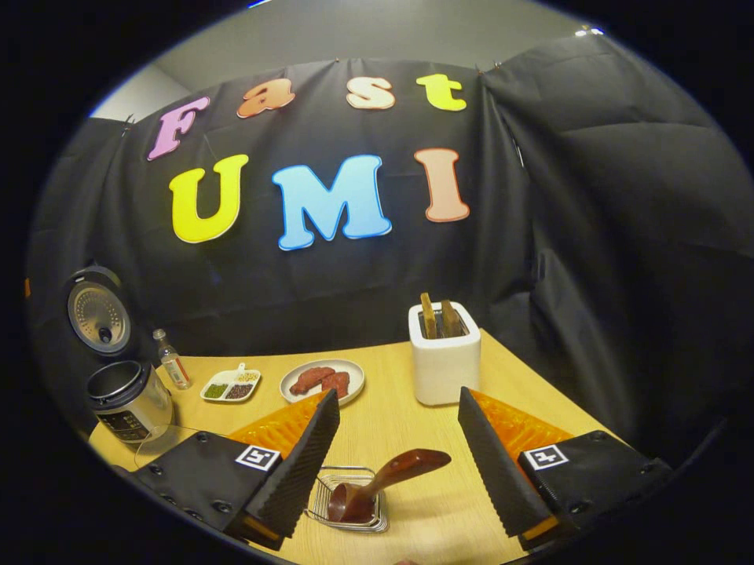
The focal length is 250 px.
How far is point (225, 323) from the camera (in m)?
0.702
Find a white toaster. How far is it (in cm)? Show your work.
Pixel: (444, 365)
Opposite edges: (413, 351), (481, 345)
Size in pixels = √((481 − 413)² + (351 − 345)²) = 68 px
True size ≈ 10.8 cm
Depth = focal length × true size / size in pixels = 250 × 10.8 / 68 = 39.7 cm
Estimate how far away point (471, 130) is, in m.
0.778
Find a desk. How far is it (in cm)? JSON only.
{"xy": [382, 416], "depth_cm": 40.6}
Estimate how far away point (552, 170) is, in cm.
62.1
